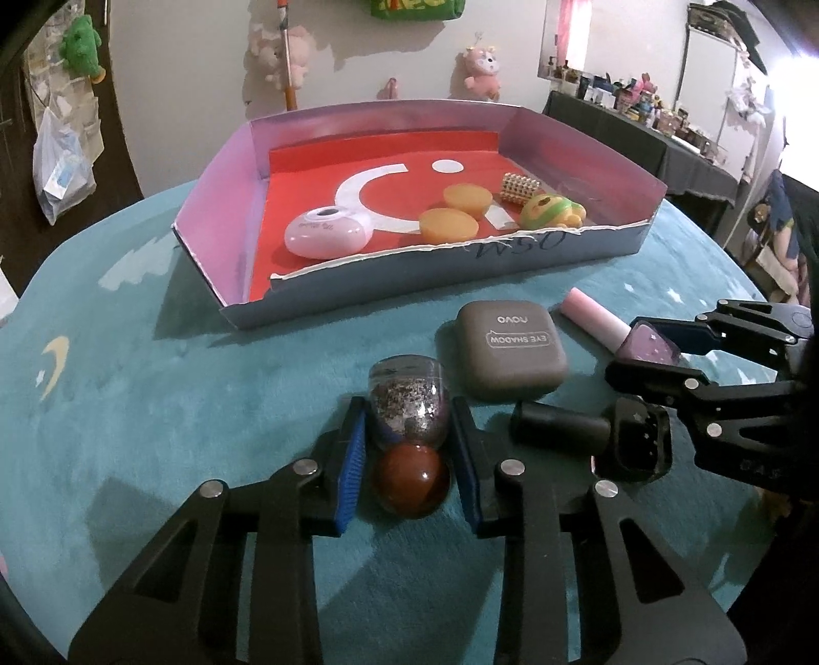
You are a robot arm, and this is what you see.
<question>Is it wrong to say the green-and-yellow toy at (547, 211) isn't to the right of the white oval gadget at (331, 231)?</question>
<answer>yes</answer>
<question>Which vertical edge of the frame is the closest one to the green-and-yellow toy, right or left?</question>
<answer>right</answer>
